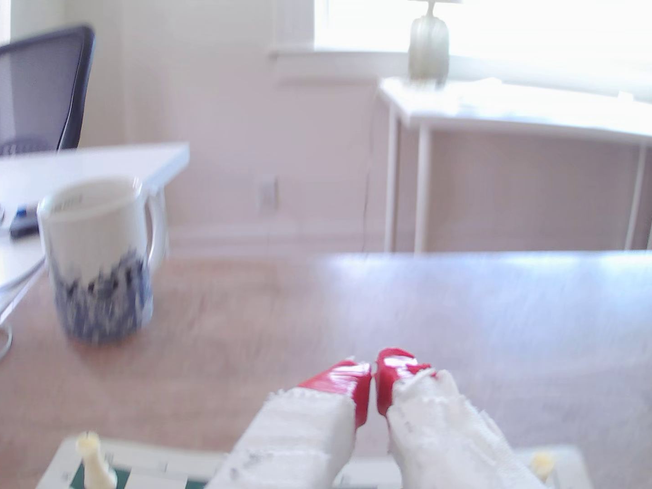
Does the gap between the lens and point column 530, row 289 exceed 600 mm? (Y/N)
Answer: N.
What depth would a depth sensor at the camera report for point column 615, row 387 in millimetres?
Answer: About 345 mm.
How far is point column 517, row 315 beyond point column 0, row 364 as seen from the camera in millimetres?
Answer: About 77 mm.
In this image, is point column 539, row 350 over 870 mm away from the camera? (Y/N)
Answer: N.
